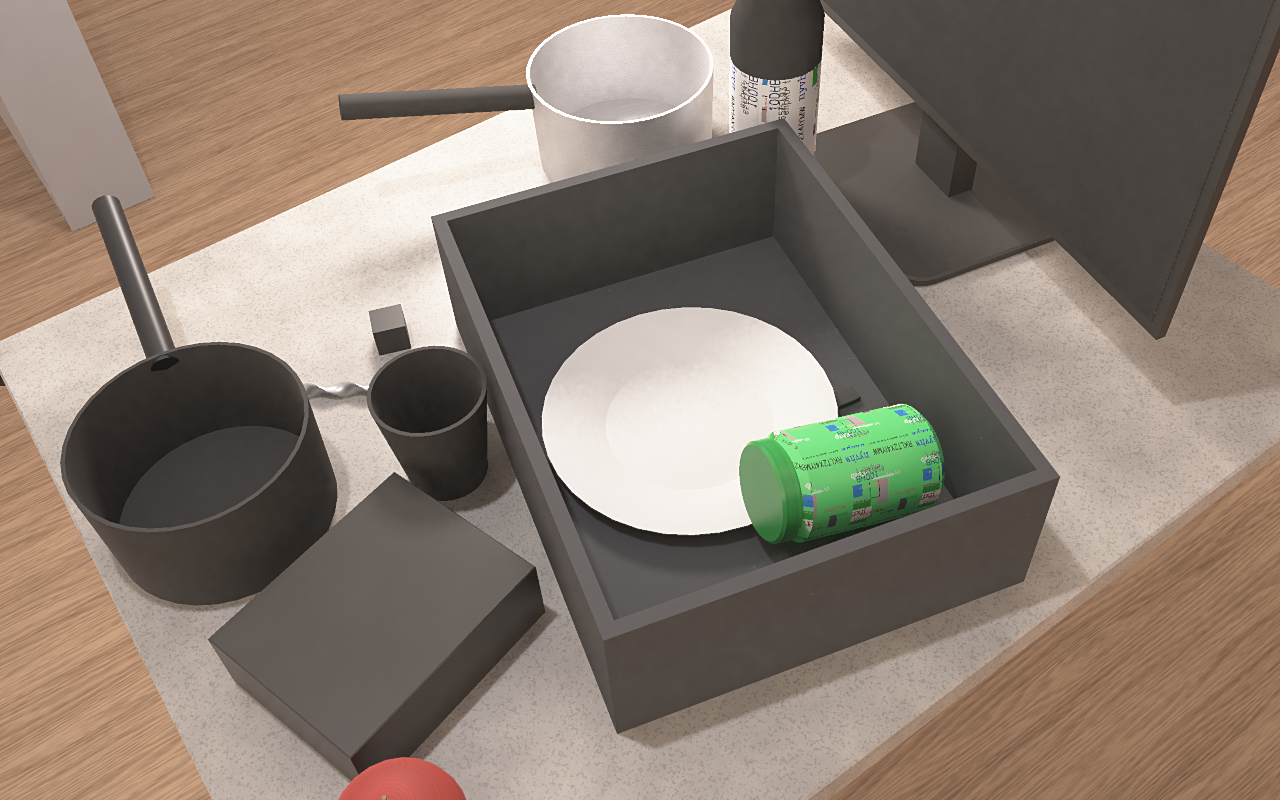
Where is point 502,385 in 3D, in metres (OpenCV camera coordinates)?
(-0.093, -0.010, 0.826)

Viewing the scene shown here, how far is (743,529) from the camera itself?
880 millimetres

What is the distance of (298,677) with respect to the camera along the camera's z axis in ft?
2.49

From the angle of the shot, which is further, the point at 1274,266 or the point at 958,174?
the point at 1274,266

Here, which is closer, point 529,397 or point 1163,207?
point 1163,207

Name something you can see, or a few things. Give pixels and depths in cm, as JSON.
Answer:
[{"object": "cube", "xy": [389, 329], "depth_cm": 99.7}, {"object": "pot", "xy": [590, 87], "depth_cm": 120.8}]

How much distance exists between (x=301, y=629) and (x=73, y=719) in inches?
37.71

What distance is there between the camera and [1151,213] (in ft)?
2.73

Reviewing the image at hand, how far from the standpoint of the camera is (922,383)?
2.883 ft

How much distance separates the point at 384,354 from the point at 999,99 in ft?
1.76

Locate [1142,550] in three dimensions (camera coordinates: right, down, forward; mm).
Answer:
(359, 107, 871)

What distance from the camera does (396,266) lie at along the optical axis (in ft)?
3.56

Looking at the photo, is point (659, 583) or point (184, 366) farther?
point (184, 366)

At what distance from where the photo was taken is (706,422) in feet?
3.09

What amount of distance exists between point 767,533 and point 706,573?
0.06m

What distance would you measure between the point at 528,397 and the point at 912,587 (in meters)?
0.35

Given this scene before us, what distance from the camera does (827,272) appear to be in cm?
98.7

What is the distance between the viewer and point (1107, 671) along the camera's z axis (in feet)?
5.00
